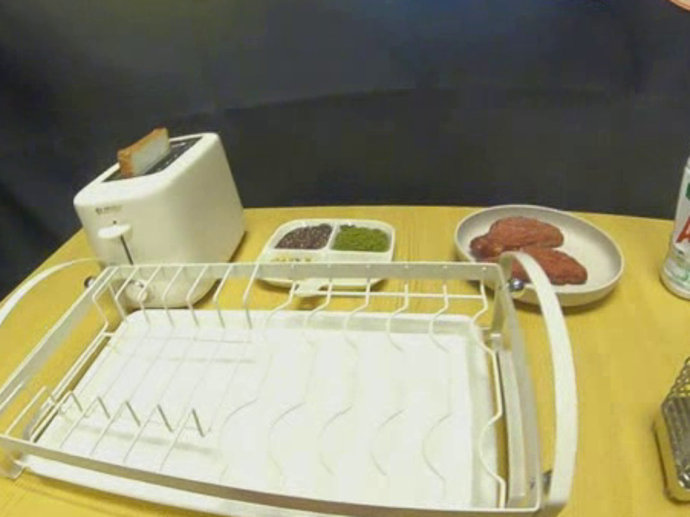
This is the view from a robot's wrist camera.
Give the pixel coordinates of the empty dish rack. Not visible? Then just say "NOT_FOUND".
column 268, row 393
